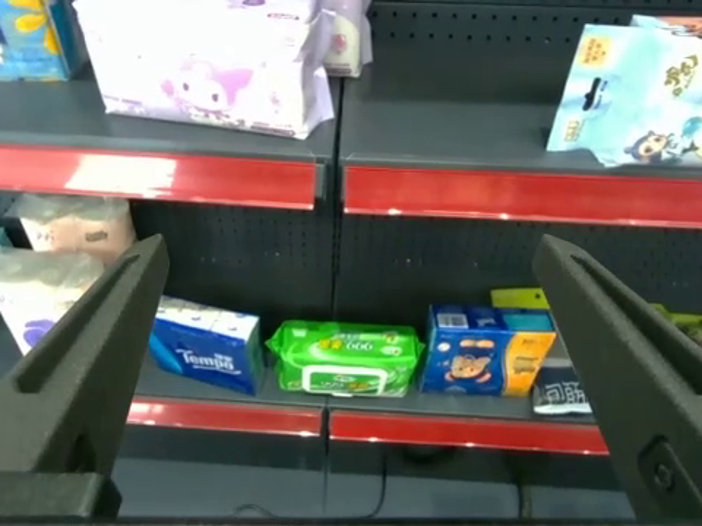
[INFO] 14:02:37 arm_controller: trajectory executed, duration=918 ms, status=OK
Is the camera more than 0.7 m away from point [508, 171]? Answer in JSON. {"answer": false}
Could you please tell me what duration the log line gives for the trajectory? The log line gives a duration of 918 ms.
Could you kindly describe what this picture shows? A gripper with two dark fingers faces dark store-style shelves with red edge strips, stocked with tissues, wipes and other packaged goods.
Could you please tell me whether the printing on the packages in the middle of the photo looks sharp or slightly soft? Slightly soft
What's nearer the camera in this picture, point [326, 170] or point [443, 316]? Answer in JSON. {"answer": "point [326, 170]"}
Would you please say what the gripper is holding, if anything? The gripper isn't holding anything.
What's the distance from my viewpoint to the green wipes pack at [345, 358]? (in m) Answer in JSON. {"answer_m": 0.622}
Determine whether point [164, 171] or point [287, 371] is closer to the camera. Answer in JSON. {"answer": "point [164, 171]"}
